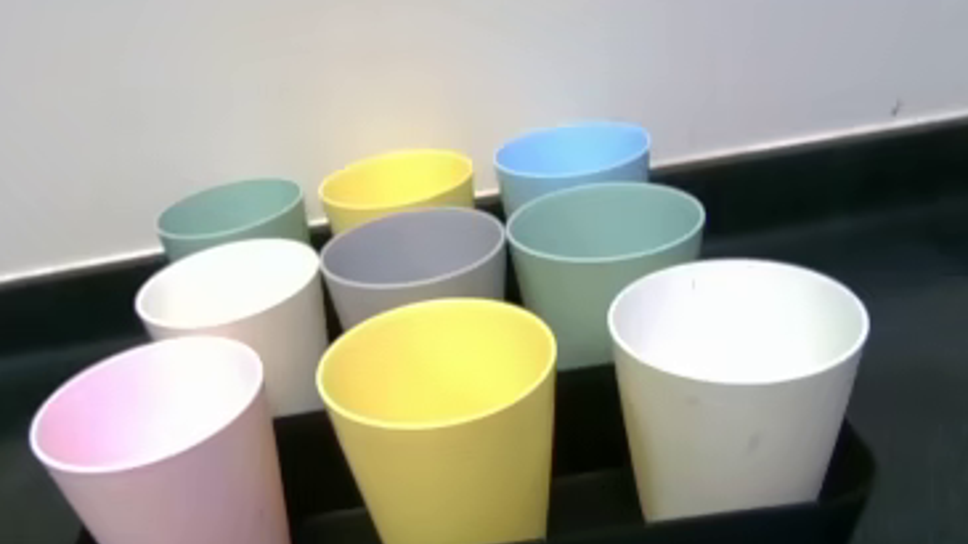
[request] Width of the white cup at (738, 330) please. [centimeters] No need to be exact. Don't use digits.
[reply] seven centimetres
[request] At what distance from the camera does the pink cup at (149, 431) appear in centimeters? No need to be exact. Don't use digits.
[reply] thirty-two centimetres
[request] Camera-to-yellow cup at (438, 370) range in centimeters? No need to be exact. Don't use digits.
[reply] thirty-two centimetres
